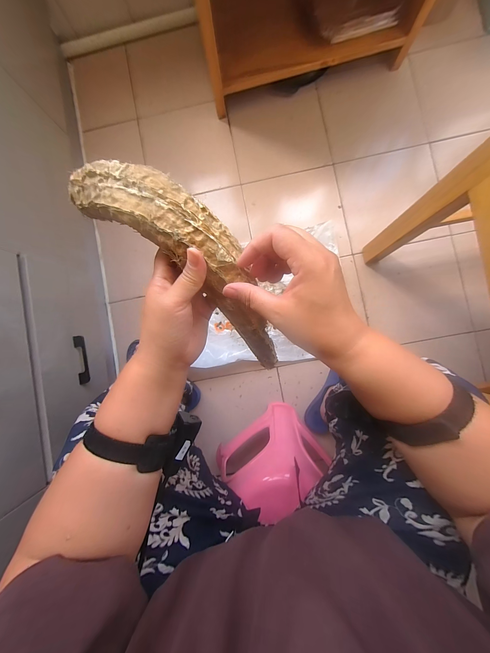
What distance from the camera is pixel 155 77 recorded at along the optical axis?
89.9 cm

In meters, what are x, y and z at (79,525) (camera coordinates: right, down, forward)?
(-0.144, 0.174, 0.210)

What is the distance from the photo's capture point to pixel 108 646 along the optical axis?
16.6 cm

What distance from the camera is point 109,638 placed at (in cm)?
17.0

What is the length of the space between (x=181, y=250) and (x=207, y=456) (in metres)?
0.73

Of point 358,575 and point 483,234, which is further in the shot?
point 483,234

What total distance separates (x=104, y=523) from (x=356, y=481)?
0.31 meters

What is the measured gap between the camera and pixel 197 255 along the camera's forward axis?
0.21 meters

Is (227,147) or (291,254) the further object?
(227,147)

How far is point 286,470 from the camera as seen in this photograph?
0.52 metres

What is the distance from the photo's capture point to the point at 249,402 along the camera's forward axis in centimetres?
77.8

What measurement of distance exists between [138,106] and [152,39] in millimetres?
266

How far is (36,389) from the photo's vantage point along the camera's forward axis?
1.528ft

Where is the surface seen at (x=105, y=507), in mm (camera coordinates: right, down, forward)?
(-127, 165, 219)

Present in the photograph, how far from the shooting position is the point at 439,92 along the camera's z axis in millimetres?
933

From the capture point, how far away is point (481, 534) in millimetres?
189

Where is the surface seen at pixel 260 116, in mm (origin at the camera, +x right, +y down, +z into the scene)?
(52, -721, 828)

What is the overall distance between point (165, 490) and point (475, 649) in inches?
11.94

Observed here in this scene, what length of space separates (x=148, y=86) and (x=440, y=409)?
4.278ft

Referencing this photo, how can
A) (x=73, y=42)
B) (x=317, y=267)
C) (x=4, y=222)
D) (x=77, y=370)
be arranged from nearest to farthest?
(x=317, y=267)
(x=77, y=370)
(x=4, y=222)
(x=73, y=42)

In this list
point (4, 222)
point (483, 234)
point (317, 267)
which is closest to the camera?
point (317, 267)

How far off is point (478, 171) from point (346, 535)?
0.52 m

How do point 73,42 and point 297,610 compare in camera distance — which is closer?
point 297,610
